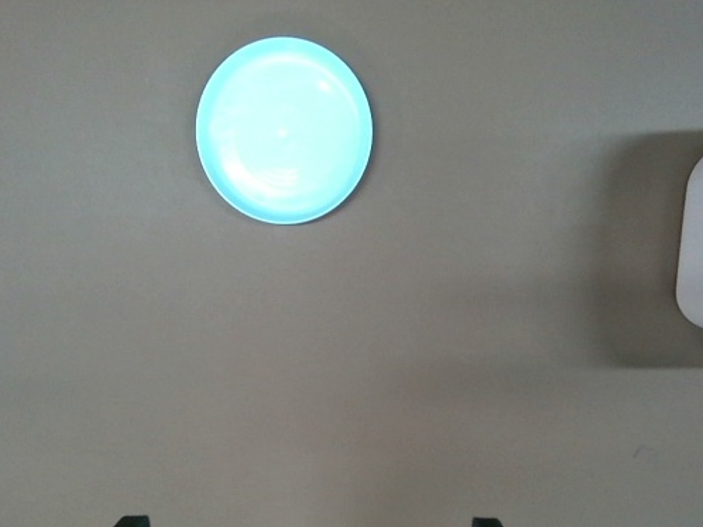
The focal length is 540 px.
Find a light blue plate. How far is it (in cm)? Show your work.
Position in the image: (286, 132)
Edge pixels: (284, 37), (284, 223)
Span in the image = 223 − 37 = 186 px
True span ≈ 18.6 cm
Depth = focal length × true span / span in the image = 540 × 18.6 / 186 = 54.0 cm
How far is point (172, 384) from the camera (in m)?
0.645
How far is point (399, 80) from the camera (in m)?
0.566
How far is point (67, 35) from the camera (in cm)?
56.6
